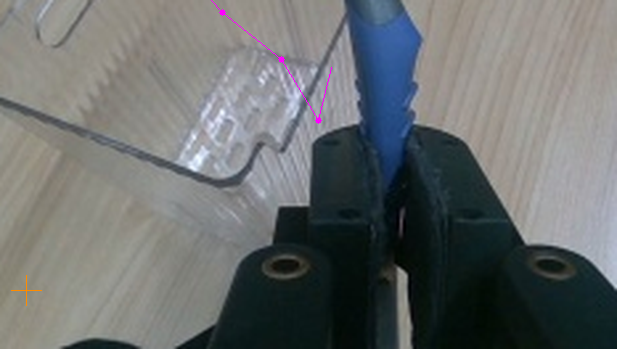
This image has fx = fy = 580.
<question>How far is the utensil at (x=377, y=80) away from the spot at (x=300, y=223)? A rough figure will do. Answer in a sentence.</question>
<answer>The distance of the utensil at (x=377, y=80) from the spot at (x=300, y=223) is about 0.03 m.</answer>
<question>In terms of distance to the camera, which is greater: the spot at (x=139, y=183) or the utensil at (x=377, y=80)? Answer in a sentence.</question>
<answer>For the spot at (x=139, y=183) versus the utensil at (x=377, y=80), the deeper object is the spot at (x=139, y=183).</answer>
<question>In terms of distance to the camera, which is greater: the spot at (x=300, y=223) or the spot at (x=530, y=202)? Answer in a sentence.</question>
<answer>Ranking the spot at (x=300, y=223) and the spot at (x=530, y=202) by depth, the farther comes out as the spot at (x=530, y=202).</answer>
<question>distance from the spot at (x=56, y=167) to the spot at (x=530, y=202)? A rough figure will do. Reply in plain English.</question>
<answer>Straight-line distance, the spot at (x=56, y=167) to the spot at (x=530, y=202): 0.23 m.</answer>
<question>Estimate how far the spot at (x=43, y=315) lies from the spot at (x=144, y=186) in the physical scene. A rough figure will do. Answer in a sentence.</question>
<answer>distance from the spot at (x=144, y=186) to the spot at (x=43, y=315) is roughly 0.10 m</answer>
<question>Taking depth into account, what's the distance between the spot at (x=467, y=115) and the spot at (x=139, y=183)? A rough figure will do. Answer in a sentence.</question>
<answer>The straight-line distance between the spot at (x=467, y=115) and the spot at (x=139, y=183) is 0.15 m.</answer>
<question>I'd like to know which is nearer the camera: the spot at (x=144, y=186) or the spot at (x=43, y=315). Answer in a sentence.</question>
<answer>Checking the spot at (x=144, y=186) against the spot at (x=43, y=315), the one with less depth is the spot at (x=144, y=186).</answer>
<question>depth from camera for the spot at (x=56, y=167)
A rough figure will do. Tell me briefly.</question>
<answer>The spot at (x=56, y=167) is at a depth of 0.29 m.</answer>
